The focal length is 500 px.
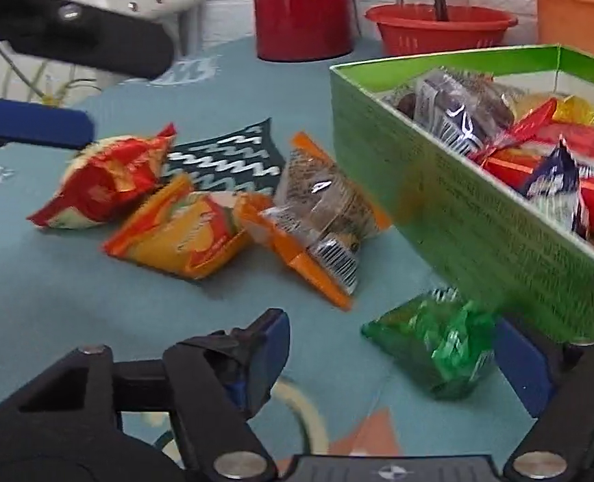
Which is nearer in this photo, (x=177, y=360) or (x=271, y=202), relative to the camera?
(x=177, y=360)

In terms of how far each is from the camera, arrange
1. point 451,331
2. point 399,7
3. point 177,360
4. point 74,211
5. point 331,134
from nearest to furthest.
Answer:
point 177,360 < point 451,331 < point 74,211 < point 331,134 < point 399,7

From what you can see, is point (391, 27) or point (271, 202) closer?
point (271, 202)

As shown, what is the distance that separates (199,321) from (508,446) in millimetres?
144

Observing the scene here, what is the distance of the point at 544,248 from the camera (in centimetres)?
15.4

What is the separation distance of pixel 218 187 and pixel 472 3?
46.6 centimetres

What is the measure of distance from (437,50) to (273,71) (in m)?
0.198

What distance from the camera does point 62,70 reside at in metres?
0.708

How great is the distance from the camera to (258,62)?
0.640 metres

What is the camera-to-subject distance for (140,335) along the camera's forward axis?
0.229 metres

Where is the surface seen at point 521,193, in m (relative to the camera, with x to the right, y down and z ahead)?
(0.087, -0.018, 0.186)

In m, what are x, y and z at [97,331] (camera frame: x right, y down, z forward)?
(-0.098, 0.044, 0.233)

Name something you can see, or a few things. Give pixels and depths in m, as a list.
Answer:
- green packet (438, 341): 0.167 m
- red packet (109, 176): 0.290 m
- red basket (441, 30): 0.493 m
- orange-yellow packet (184, 231): 0.255 m
- green box (503, 221): 0.174 m

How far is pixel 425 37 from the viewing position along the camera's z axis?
1.671 feet

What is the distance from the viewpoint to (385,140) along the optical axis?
0.262m

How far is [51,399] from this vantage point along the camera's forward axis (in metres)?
0.078

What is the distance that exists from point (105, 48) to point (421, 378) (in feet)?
0.515

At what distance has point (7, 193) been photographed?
37.2cm
